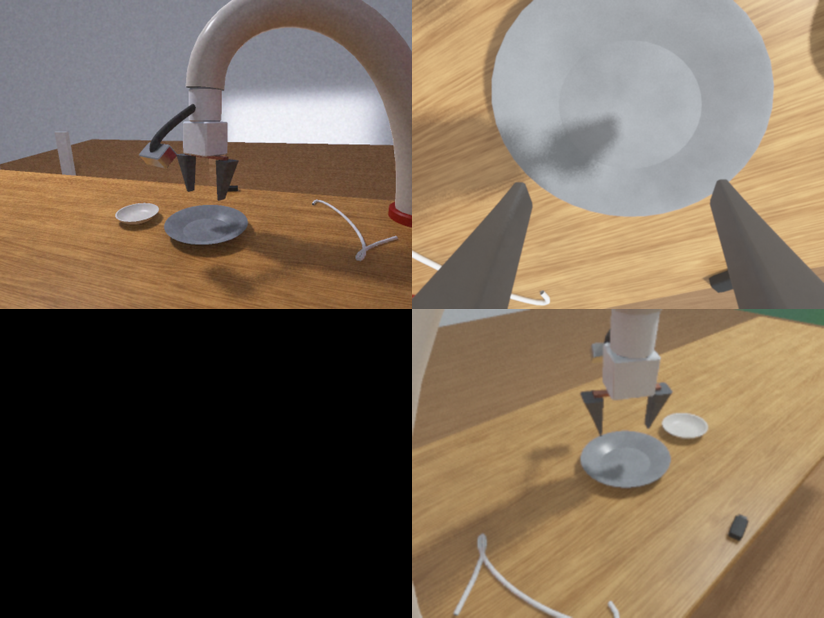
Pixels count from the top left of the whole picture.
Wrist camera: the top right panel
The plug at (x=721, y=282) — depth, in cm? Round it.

28 cm

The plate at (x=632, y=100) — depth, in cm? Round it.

17 cm

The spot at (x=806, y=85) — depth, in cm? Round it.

16 cm

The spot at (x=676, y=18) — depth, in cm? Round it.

13 cm

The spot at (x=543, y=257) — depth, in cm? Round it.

28 cm

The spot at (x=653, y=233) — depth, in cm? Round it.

25 cm

